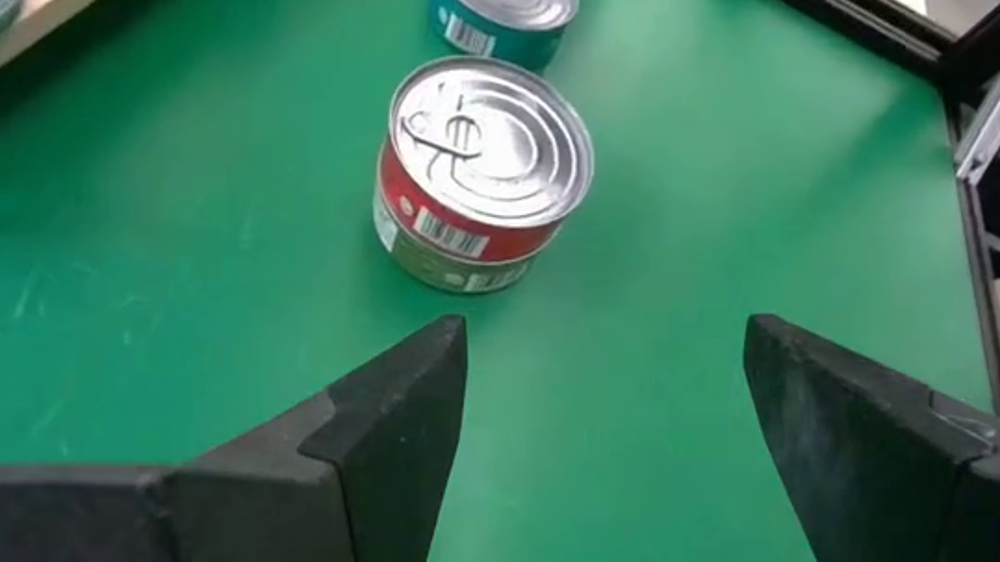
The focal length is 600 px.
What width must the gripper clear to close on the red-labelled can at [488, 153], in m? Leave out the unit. 0.081
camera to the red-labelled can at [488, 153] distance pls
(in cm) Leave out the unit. 24.1
